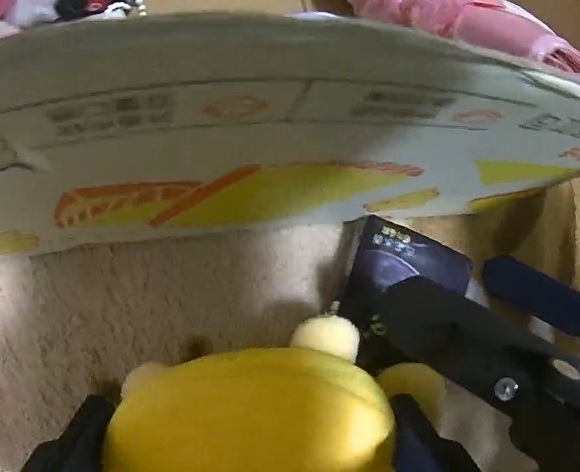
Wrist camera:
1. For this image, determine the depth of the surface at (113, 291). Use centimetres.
12.9 cm
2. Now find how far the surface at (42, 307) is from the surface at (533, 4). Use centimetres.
21.8 cm
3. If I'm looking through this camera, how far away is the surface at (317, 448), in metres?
0.086 m
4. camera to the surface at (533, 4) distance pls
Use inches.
4.9 in
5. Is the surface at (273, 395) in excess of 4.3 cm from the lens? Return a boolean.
true
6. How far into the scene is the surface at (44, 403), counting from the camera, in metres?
0.112 m
